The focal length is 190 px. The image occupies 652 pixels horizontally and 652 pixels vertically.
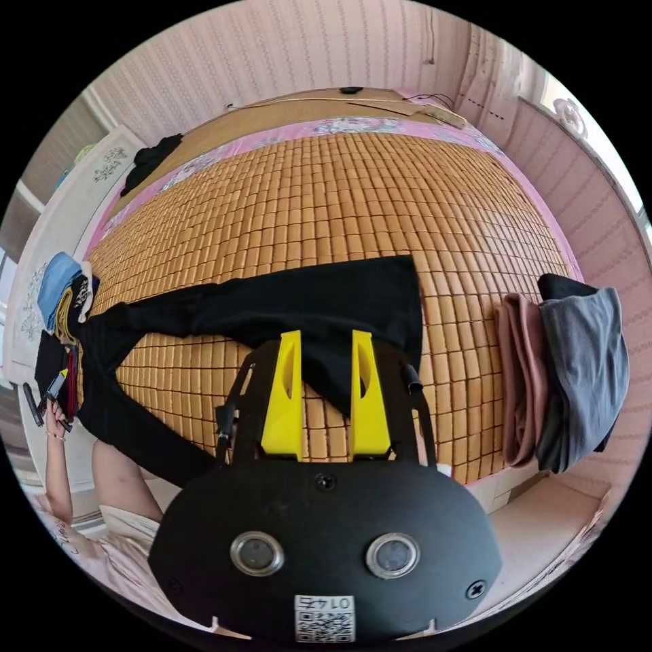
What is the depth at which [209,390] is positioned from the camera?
0.758 ft

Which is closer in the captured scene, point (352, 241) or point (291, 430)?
point (291, 430)

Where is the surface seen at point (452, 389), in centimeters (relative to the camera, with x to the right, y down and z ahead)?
(15.0, 6.6, 20.1)

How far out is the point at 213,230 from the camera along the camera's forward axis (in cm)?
30.3

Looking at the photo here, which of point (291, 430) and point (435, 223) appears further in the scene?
point (435, 223)

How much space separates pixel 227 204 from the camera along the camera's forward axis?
0.32 m

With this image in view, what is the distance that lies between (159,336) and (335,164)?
48.2cm

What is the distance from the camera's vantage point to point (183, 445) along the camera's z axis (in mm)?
215

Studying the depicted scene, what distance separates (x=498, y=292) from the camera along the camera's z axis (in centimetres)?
22.0

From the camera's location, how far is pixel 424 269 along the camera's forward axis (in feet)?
0.78

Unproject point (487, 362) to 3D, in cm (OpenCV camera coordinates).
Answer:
(20.7, 3.5, 20.2)

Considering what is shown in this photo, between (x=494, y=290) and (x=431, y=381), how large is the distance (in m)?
0.18

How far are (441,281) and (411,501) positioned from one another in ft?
0.86

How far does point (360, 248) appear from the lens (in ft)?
0.84

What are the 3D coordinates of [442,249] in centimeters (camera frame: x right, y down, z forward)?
(16.9, -12.8, 24.4)

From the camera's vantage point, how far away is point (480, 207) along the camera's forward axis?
25.9cm

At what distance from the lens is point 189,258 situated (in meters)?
0.29

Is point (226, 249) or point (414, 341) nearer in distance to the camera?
point (414, 341)

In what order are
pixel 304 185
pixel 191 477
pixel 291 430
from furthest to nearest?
pixel 304 185 > pixel 191 477 > pixel 291 430

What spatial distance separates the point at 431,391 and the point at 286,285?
0.23 m

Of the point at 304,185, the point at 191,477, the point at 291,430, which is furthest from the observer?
the point at 304,185

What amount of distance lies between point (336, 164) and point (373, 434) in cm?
46.8

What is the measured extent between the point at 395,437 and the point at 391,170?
45.2cm
